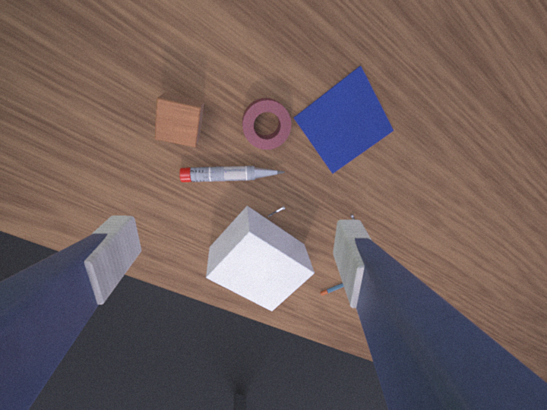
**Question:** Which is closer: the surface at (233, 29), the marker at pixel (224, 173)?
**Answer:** The surface at (233, 29)

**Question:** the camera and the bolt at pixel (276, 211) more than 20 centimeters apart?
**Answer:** Yes

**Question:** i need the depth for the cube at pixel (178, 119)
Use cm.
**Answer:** 29.2 centimeters

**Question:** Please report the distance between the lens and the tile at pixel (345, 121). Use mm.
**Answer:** 355 millimeters

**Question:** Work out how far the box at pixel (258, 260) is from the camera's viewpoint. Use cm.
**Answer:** 36.5 centimeters

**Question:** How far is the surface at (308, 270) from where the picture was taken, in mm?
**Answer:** 384 millimeters

